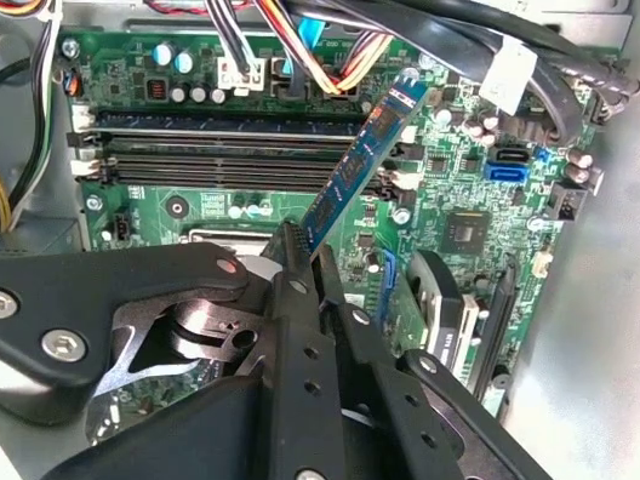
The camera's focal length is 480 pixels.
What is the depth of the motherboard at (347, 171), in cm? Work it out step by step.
Actual size ~ 25.5 cm
Opposite edges: (64, 56), (552, 255)
Size in the image = sqrt((552 - 64)**2 + (255 - 56)**2) = 527 px
Depth = focal length * actual size / size in the image = 480 * 25.5 / 527 = 23.2 cm
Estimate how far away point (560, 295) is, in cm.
24.6
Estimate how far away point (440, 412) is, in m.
0.109
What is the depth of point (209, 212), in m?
0.250
